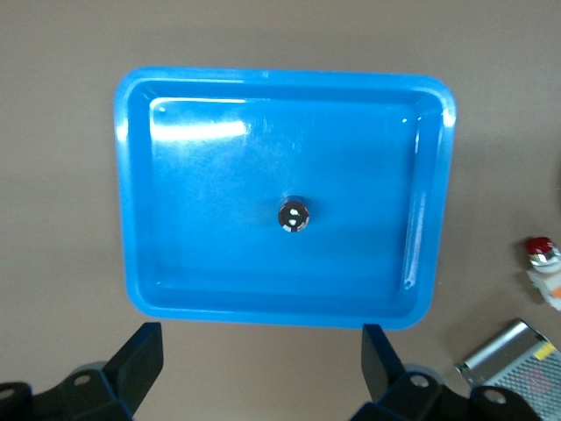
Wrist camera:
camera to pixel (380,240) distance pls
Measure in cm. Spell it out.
thirty-eight centimetres

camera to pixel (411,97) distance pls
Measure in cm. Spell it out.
thirty-three centimetres

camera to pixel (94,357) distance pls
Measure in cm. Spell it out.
forty-two centimetres

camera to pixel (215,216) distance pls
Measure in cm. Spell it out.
thirty-eight centimetres

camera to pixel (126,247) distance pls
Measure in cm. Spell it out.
thirty-six centimetres

